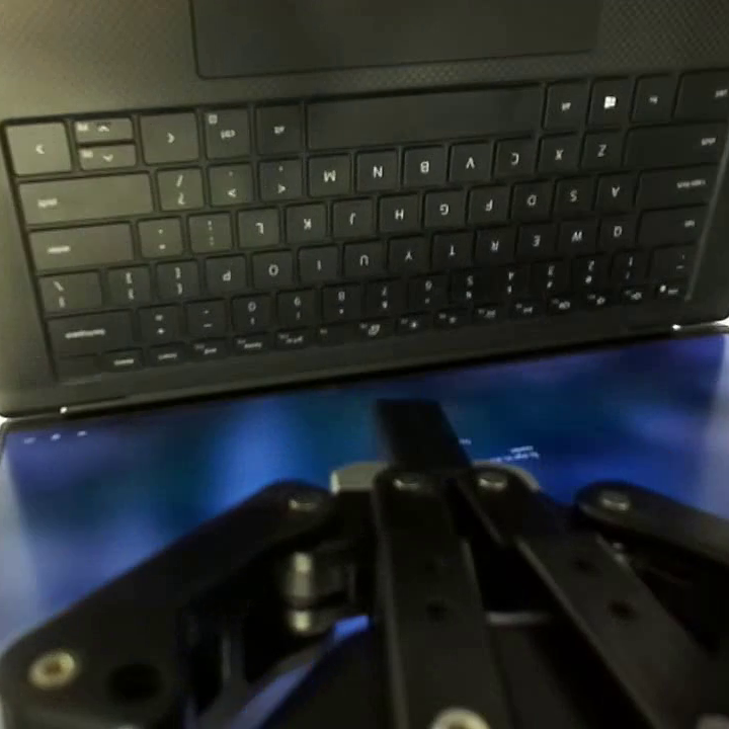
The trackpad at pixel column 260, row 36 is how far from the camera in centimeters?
25.5 centimetres
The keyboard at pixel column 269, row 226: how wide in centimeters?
10.0 centimetres
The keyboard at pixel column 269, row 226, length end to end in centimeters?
28.7 centimetres
